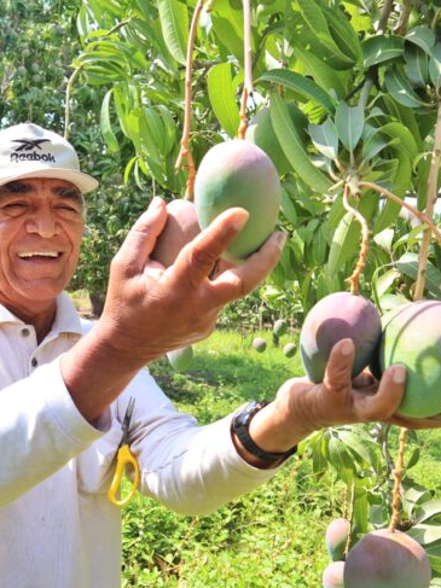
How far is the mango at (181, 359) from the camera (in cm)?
197.2
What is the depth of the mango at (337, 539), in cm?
148.0
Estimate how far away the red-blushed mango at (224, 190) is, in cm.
73.8
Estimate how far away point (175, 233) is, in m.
0.789
